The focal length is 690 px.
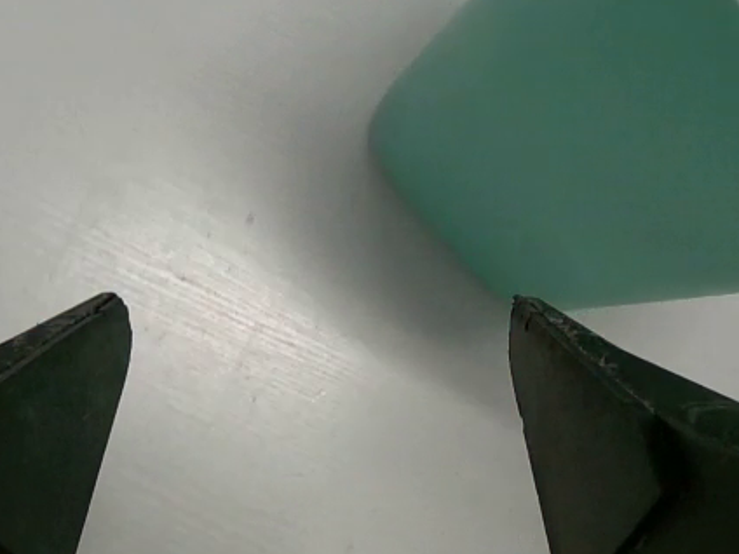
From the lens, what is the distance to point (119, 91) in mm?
372

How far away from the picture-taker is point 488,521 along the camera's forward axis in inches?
16.28

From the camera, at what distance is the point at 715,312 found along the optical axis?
51.1 cm

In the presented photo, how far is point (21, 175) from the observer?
34.6 centimetres

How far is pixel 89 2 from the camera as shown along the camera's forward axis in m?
0.37

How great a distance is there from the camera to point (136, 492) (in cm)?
34.3

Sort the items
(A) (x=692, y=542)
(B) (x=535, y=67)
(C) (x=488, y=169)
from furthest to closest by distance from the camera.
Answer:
(C) (x=488, y=169)
(B) (x=535, y=67)
(A) (x=692, y=542)

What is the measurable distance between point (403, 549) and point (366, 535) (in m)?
0.02

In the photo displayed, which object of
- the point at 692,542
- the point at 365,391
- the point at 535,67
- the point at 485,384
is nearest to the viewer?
the point at 692,542

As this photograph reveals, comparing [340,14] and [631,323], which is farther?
[631,323]

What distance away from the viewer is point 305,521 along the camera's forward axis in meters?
0.37

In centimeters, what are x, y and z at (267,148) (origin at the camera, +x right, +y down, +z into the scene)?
(-6.0, -7.6, 39.9)

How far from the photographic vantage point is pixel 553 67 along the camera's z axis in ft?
0.83

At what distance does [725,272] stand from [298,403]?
22.1cm

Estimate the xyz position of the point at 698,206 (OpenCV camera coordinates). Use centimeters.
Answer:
(11.9, -2.6, 25.1)

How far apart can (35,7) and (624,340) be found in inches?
16.63

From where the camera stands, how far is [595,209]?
0.29 m

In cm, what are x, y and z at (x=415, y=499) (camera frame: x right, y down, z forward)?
(2.6, 12.6, 39.8)

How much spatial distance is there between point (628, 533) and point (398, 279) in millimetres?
328

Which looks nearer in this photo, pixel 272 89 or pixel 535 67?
pixel 535 67

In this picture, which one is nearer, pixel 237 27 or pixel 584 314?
pixel 237 27

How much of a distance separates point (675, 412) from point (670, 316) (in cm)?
44.4

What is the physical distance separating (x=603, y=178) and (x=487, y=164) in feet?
0.22
